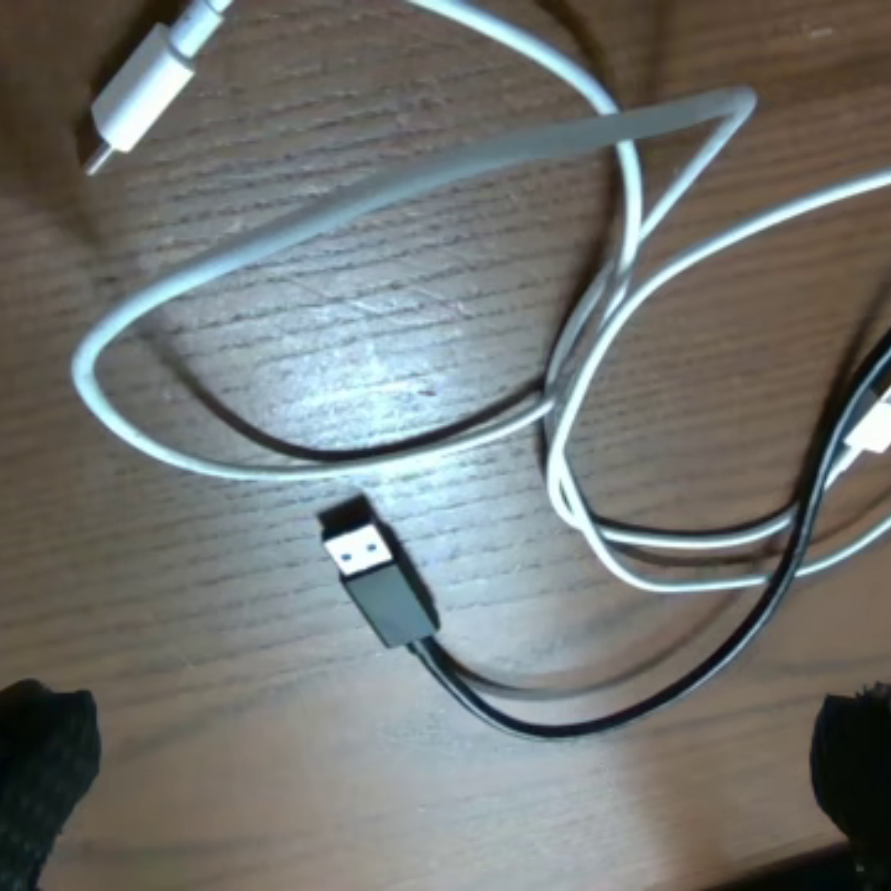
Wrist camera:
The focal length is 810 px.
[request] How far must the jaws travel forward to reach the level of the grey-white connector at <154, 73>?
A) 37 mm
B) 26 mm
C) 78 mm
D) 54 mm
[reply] D
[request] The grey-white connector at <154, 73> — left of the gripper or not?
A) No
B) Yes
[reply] B
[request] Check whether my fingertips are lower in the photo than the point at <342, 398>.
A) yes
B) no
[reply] A
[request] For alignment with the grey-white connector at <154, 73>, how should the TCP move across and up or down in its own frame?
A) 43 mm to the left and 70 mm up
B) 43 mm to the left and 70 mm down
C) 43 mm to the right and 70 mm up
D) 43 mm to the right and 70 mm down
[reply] A
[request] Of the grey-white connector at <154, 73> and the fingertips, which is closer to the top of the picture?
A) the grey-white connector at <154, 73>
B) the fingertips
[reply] A
